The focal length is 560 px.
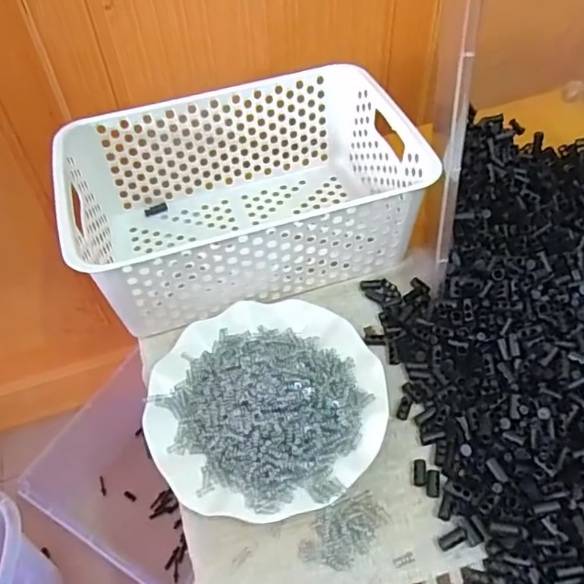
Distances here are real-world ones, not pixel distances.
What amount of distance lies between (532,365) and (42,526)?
0.773 metres

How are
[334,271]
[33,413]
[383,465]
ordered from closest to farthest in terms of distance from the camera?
[383,465] → [334,271] → [33,413]

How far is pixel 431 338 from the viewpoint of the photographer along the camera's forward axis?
46.5cm

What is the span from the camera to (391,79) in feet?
2.328

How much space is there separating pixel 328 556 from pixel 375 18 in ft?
1.867

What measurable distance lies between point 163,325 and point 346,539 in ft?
0.755

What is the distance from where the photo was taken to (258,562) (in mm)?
377

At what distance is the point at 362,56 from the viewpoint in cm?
67.5

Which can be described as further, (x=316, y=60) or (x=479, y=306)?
(x=316, y=60)

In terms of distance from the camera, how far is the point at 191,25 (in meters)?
0.589

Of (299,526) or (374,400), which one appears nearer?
(299,526)

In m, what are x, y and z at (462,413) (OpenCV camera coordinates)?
(0.132, 0.094, 0.433)

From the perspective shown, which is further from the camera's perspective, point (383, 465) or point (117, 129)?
point (117, 129)

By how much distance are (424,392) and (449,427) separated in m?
0.035

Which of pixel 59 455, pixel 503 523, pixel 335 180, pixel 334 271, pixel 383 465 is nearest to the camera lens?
pixel 503 523

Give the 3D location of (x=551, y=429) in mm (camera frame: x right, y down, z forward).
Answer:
(183, 97, 394)

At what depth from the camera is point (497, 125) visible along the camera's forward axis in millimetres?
513

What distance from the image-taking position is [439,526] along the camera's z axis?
390 mm

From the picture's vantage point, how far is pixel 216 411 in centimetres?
42.1

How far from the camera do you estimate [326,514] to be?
0.398 m

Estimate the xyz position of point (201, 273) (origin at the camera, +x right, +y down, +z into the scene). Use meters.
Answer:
(-0.073, -0.015, 0.455)

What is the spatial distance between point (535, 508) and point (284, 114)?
42.8 centimetres

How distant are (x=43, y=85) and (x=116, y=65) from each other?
3.05 inches
